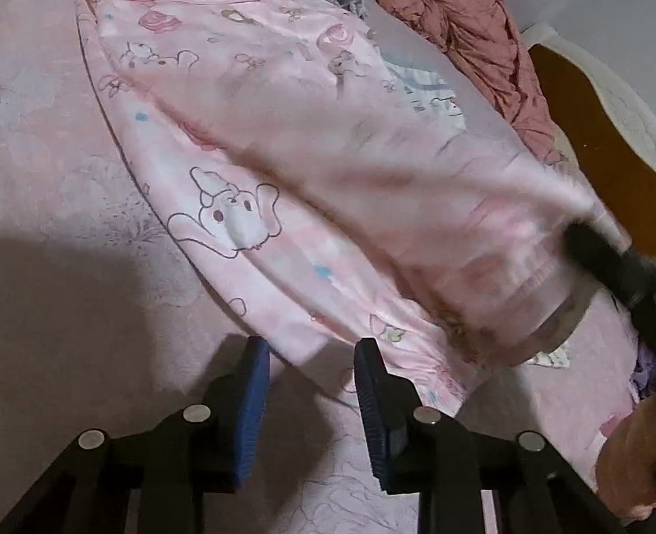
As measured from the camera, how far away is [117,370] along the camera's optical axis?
9.0cm

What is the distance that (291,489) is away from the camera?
0.344 feet

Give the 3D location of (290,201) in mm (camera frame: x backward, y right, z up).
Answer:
(-154, -17, 29)

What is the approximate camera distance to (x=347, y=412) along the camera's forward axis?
13.4cm

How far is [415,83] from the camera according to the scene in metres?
0.44

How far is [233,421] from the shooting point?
77mm

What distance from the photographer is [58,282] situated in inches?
3.48

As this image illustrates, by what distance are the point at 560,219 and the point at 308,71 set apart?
187 millimetres

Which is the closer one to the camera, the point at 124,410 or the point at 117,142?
the point at 124,410

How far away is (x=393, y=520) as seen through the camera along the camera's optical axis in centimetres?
12.0

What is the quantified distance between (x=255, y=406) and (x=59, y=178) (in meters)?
0.11

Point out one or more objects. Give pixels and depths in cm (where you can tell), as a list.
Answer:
- headboard (618, 157)
- pink cartoon-print pants (253, 146): 15.1 cm

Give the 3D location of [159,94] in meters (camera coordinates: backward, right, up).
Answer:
(-0.144, -0.081, 0.084)

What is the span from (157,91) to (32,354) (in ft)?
0.43

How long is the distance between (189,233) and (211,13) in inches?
7.55

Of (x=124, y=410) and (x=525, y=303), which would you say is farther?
(x=525, y=303)

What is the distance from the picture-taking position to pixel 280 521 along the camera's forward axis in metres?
0.10
